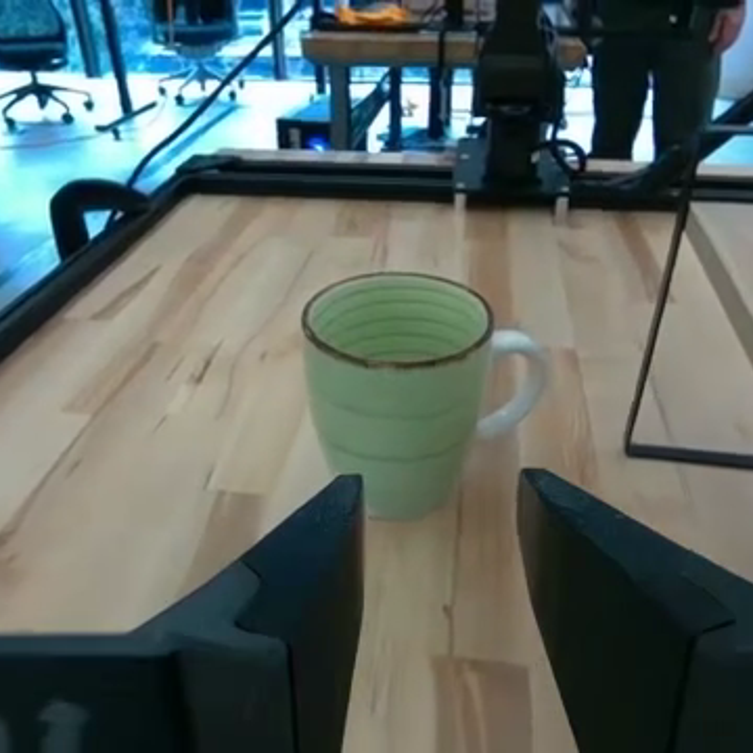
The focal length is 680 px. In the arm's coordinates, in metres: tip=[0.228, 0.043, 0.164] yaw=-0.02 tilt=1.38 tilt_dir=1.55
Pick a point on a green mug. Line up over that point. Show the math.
Green mug: at (402, 344)
Spot straight below the gripper: below the image
Offset right in the image ≈ 0.004 m
Offset up in the image ≈ 0.221 m
Image right, in the arm's axes = (cos(yaw), sin(yaw)) = (cos(-0.02), sin(-0.02)) = (1.000, -0.020)
Image up, in the arm's axes = (-sin(yaw), cos(yaw)) = (0.020, 1.000)
Move = offset right × image right + offset up × image up = 0.004 × (1.000, -0.020) + 0.221 × (0.020, 1.000) = (0.008, 0.221) m
New position = tip + move = (0.228, 0.043) + (0.008, 0.221) = (0.236, 0.264) m
Distance to move = √(0.008² + 0.221²) = 0.221 m
Lined up before moving (within 0.02 m)? 0.221 ≥ 0.02, so no
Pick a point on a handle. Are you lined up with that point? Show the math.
Handle: at (515, 344)
Spot straight below the gripper: below the image
Offset right in the image ≈ 0.059 m
Offset up in the image ≈ 0.213 m
Image right, in the arm's axes = (cos(yaw), sin(yaw)) = (cos(-0.02), sin(-0.02)) = (1.000, -0.020)
Image up, in the arm's axes = (-sin(yaw), cos(yaw)) = (0.020, 1.000)
Move = offset right × image right + offset up × image up = 0.059 × (1.000, -0.020) + 0.213 × (0.020, 1.000) = (0.063, 0.212) m
New position = tip + move = (0.228, 0.043) + (0.063, 0.212) = (0.291, 0.255) m
Distance to move = √(0.063² + 0.212²) = 0.221 m
Lined up (within 0.02 m)? 0.221 ≥ 0.02, so no
